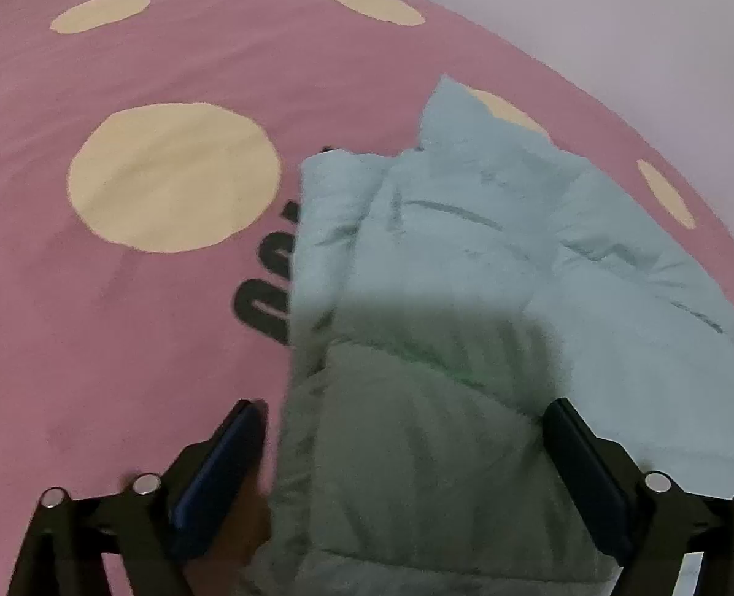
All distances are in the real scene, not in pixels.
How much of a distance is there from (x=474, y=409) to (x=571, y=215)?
0.12 metres

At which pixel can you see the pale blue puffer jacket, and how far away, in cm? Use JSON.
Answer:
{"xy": [515, 276], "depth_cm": 14.7}

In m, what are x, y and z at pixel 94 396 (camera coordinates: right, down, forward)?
(-0.089, 0.031, 0.098)

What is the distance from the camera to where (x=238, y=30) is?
228 mm

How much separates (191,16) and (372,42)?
0.16 metres

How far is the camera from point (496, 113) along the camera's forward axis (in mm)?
265

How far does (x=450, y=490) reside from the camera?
0.10m

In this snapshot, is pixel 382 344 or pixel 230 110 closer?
pixel 382 344

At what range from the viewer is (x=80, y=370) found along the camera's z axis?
0.326 feet

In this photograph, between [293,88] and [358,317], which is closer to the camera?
[358,317]

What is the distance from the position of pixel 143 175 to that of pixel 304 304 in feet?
0.32

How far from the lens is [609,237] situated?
172 mm

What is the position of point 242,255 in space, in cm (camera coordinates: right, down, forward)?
(-4.8, -1.6, 14.1)

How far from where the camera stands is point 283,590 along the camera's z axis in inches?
3.30

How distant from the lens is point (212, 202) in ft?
0.49

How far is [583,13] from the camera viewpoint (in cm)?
33.8

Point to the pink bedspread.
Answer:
(67, 325)

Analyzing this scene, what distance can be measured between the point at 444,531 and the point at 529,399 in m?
0.06

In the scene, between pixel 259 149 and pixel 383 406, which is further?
pixel 259 149
